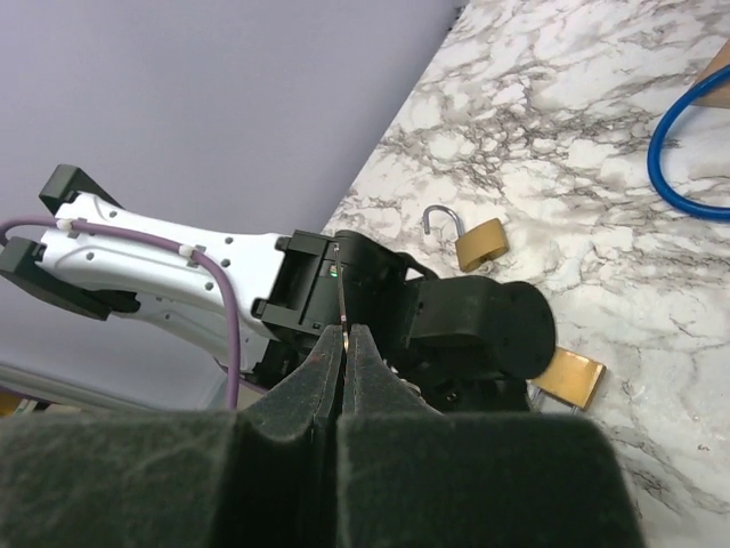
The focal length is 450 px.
- How far off is point (660, 273) from whoever took this picture? [metres] Answer in a sentence.
- Point (660, 273) sits about 0.420 meters away.
- How far off is point (157, 152) from whoever took this picture? [metres] Answer in a sentence.
- Point (157, 152) sits about 0.739 meters away.
- How far off is point (569, 222) from whoever took this picture? [metres] Answer in a sentence.
- Point (569, 222) sits about 0.514 meters away.
- How far off is point (397, 103) from whoever took this picture? [metres] Answer in a sentence.
- Point (397, 103) sits about 0.958 meters away.
- How far off is point (288, 316) from whoever took this picture? [metres] Answer in a sentence.
- Point (288, 316) sits about 0.272 meters away.
- How far off is point (645, 427) from whoever took this picture? [metres] Answer in a sentence.
- Point (645, 427) sits about 0.372 meters away.
